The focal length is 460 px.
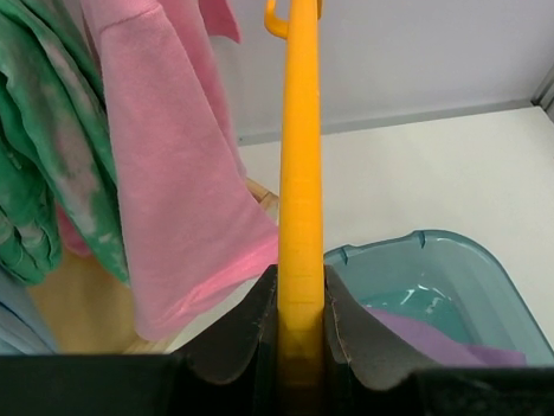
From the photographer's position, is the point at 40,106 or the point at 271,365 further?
the point at 40,106

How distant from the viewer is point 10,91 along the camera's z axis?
212 mm

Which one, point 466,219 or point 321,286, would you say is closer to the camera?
point 321,286

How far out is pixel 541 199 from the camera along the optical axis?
691 millimetres

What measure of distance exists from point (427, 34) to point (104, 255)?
56.7cm

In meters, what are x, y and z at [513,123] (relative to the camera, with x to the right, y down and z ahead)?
(0.411, -0.146, 0.786)

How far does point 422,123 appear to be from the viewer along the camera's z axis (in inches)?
30.36

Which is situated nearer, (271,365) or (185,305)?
(271,365)

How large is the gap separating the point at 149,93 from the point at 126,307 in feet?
1.421

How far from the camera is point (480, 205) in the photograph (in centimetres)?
67.6

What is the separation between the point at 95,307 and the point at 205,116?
437 mm

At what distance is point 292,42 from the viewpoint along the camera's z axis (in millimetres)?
148

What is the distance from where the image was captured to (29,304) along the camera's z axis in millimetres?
333

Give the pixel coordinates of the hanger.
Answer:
(300, 146)

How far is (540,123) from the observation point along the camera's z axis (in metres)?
0.790

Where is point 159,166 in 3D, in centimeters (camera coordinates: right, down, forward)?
(-4.8, -1.7, 19.3)

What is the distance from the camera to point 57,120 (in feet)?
0.827

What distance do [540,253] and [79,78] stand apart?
62.5 cm
